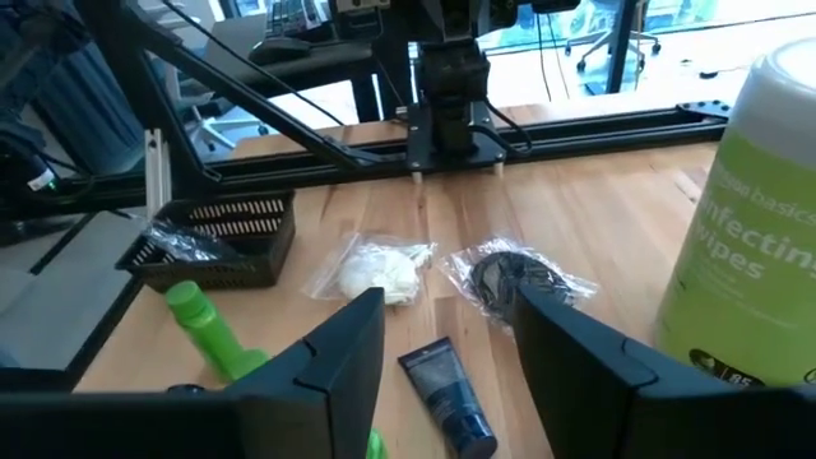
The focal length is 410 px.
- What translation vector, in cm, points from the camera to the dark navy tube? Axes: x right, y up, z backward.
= 1.2, -10.4, -31.8
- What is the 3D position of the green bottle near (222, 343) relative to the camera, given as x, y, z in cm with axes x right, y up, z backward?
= -14.6, -8.5, -30.8
